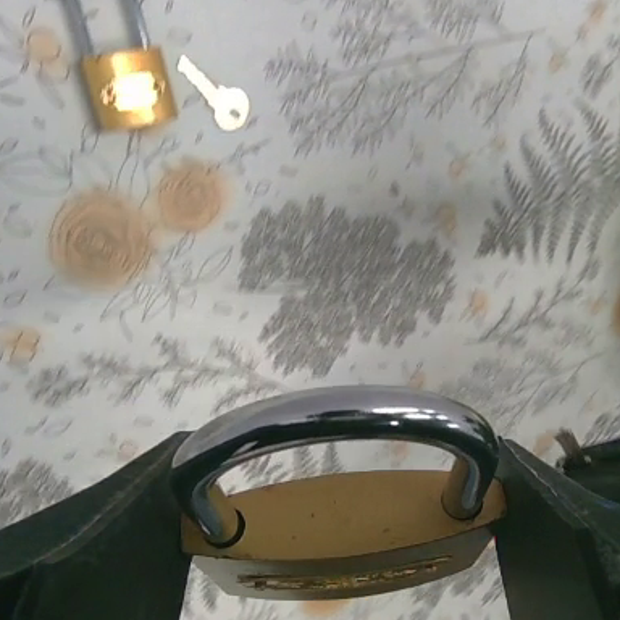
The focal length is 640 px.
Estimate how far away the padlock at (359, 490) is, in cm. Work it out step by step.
Real size ≈ 5.6 cm
Endpoints: (183, 511), (494, 475)
Size in pixels = sqrt((494 - 183)^2 + (511 - 475)^2) = 313 px
Depth = focal length * real size / size in pixels = 640 * 5.6 / 313 = 11.5 cm
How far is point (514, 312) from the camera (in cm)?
39.4
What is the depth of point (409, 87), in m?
0.308
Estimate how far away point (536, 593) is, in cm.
11.3
